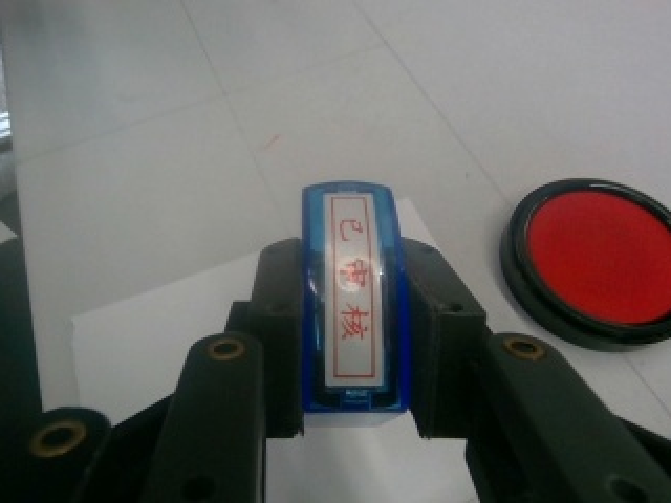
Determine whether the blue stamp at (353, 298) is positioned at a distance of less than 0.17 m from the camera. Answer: Yep.
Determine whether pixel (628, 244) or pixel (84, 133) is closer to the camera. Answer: Pixel (628, 244).
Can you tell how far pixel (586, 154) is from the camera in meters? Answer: 0.214 m.
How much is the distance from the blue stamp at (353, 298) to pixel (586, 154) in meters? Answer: 0.184 m.
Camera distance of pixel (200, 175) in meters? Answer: 0.205 m.
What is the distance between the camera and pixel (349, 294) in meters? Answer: 0.077 m.
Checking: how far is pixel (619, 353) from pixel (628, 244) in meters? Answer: 0.041 m.
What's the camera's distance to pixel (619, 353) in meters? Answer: 0.170 m.
